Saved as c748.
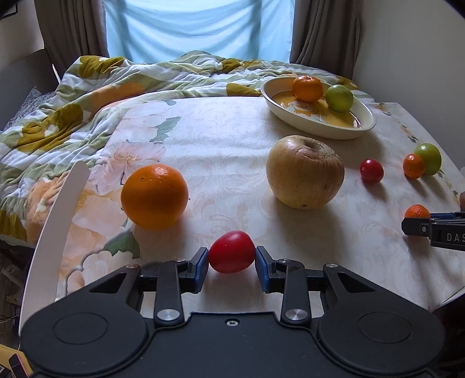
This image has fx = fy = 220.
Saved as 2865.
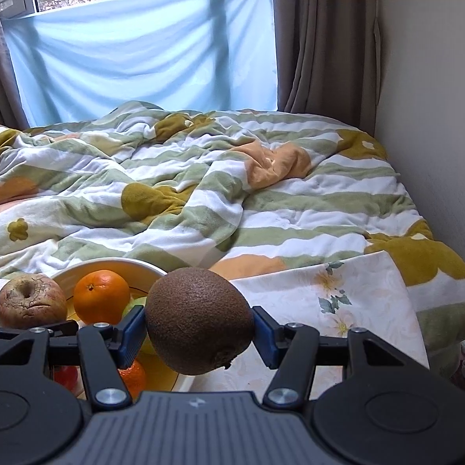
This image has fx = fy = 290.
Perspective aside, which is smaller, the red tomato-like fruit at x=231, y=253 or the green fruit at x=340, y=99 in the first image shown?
The red tomato-like fruit.
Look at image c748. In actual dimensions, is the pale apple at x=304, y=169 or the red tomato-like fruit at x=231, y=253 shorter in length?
The red tomato-like fruit.
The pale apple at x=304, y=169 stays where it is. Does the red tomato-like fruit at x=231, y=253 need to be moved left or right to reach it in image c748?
Right.
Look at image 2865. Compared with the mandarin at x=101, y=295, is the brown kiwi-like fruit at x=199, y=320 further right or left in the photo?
Right.
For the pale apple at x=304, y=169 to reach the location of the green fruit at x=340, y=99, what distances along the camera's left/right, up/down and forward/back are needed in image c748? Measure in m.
Right by 0.126 m, up by 0.150 m and forward by 0.144 m.
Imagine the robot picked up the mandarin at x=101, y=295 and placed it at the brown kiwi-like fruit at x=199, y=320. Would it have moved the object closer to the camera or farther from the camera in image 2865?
Closer.
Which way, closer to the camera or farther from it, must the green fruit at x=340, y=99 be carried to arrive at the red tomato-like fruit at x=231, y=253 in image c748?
Closer.
